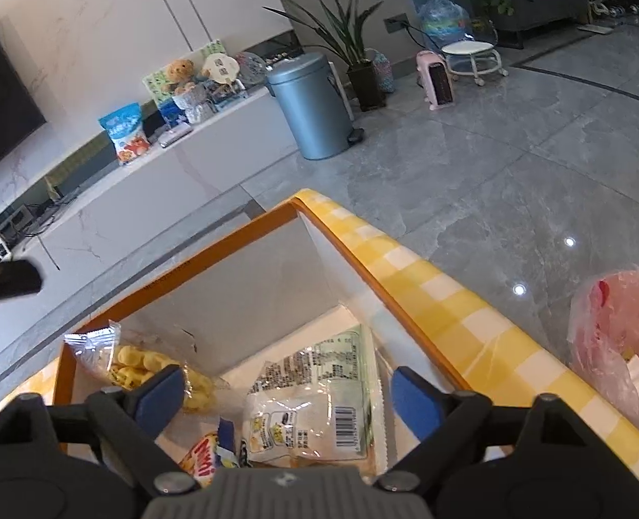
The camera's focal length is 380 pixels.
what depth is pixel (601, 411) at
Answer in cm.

Looks like 19.4 centimeters.

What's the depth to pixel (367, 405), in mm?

It's 223 millimeters away.

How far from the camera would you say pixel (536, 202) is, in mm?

I'd estimate 934 millimeters.

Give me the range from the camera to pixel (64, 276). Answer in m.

1.392 meters, roughly.

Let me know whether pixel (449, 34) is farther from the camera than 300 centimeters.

No.

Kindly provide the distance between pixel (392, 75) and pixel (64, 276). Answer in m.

That's roughly 1.937 meters.

